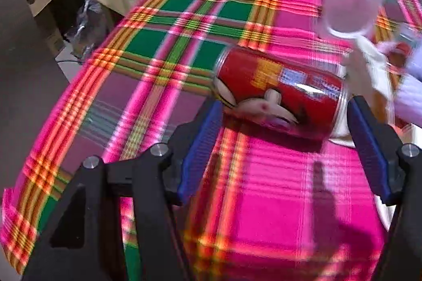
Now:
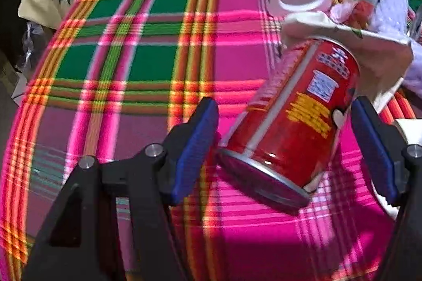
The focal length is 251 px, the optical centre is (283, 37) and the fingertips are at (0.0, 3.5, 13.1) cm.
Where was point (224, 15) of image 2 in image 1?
[281, 30]
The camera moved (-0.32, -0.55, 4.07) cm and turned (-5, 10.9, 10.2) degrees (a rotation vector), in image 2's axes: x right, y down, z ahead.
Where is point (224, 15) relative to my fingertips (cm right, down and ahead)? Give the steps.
Match in image 1: (281, 30)
Lens distortion: small
Without the rotation = (281, 30) rotated by (5, -10.9, -10.2) degrees = (229, 12)
Parallax in x = 229 − 224 = 5 px, too small to triangulate
Depth ≈ 22.0 cm
Right of the camera = (x − centre x) × depth ÷ focal length = (224 − 283) × 22.0 ÷ 251 = -5.2 cm
Down from the camera = (y − centre y) × depth ÷ focal length = (15 − 37) × 22.0 ÷ 251 = -1.9 cm
From the fingertips = (right, down, depth) − fingertips = (-5.2, -1.9, 22.0) − (0.0, 3.5, 13.1) = (-5.2, -5.4, 8.9) cm
Would closing now pinch that exact spot? no
